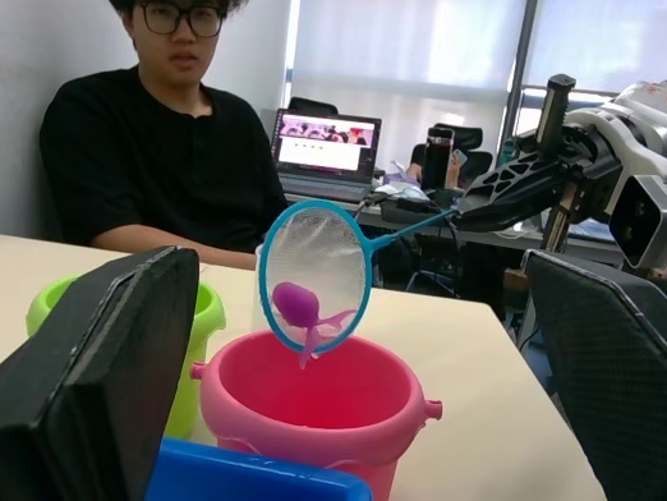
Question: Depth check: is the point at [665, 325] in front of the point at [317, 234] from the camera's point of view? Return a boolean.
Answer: true

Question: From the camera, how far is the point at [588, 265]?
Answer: roughly 85 millimetres

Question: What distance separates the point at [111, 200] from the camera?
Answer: roughly 882 millimetres

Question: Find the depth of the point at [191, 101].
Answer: roughly 975 millimetres

